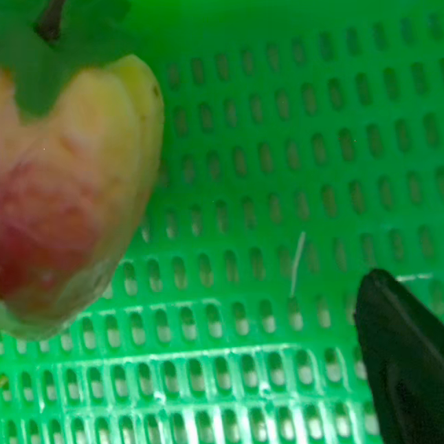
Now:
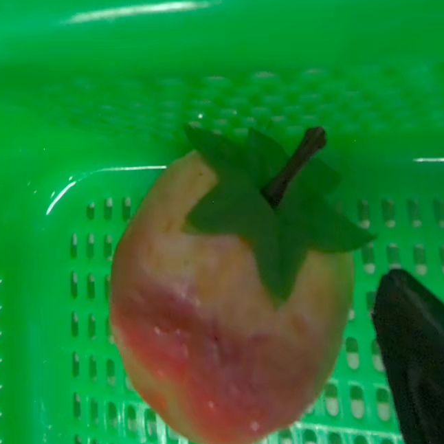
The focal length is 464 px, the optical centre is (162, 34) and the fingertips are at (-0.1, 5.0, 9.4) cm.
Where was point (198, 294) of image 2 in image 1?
out of view
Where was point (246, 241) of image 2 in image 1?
[7, 73]
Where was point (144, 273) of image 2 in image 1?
out of view
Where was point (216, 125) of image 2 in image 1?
out of view
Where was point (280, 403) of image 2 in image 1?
[64, 240]
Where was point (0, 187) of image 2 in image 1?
out of view
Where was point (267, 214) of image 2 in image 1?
[35, 45]
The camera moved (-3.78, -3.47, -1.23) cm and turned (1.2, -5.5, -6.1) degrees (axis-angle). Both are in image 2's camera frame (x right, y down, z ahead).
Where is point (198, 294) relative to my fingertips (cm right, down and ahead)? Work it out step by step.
In image 1: out of view, so can't triangulate
Depth ~ 9.5 cm
Right of the camera ~ 0.7 cm
Down from the camera ~ 5.0 cm
Offset = (right, down, depth) - fingertips = (0.7, 5.0, 9.5) - (-0.1, 5.0, 9.4) = (0.8, 0.0, 0.1) cm
If I closed now, would that point be between the fingertips? yes
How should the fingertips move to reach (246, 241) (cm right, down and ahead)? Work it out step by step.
In image 1: (7, 73)
Lens distortion: small
With the camera's turn undone = (7, 73) rotated by (-1.2, 5.5, 6.1) degrees = (51, 68)
Shift in x = 51 - 246 = -195 px
Pixels from centre = 51 - 162 = -111 px
Depth = (focal length * move right - pixels from centre * move ahead) / shift = (464 * (-3.78) - (-111) * (-1.23)) / (-195) = (-1753.92 - 136.53) / (-195) = -1890.45 / (-195) = 9.7 cm
Right of the camera ~ 1.8 cm
Down from the camera ~ 4.1 cm
Offset = (right, down, depth) - fingertips = (1.8, 4.1, 9.7) - (-0.1, 5.0, 9.4) = (1.9, -0.9, 0.3) cm
If I closed now, would that point be between the fingertips? maybe
